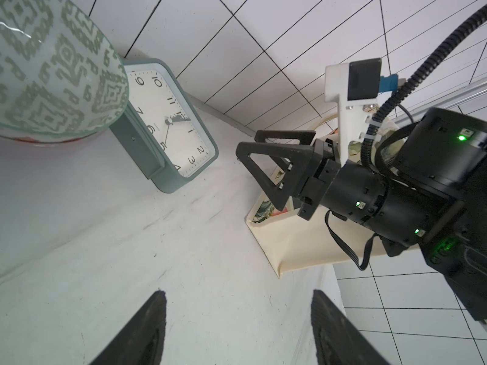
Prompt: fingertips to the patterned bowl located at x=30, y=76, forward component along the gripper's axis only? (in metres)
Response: approx. 0.114 m

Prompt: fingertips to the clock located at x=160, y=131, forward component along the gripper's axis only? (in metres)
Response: approx. 0.183 m

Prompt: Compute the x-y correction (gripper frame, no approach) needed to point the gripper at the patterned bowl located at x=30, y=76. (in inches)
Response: left: 6.2 in and up: 3.4 in

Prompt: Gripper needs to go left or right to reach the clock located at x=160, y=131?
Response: left

